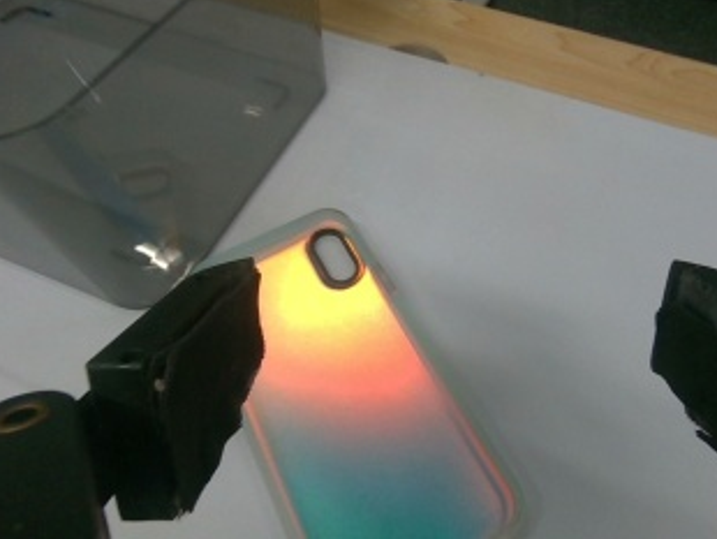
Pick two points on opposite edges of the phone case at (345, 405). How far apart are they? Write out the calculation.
Actual size ≈ 6.9 cm
Endpoints: (262, 456), (424, 357)
Size in pixels = √((424 - 262)² + (456 - 357)²) = 190 px
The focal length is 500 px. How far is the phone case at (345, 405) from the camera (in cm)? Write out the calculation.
Depth = focal length · actual size / size in pixels = 500 · 6.9 / 190 = 18.2 cm
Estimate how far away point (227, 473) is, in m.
0.175
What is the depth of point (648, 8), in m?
1.405
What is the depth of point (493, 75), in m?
0.323
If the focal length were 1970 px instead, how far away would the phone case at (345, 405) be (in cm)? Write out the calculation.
Depth = focal length · actual size / size in pixels = 1970 · 6.9 / 190 = 71.5 cm
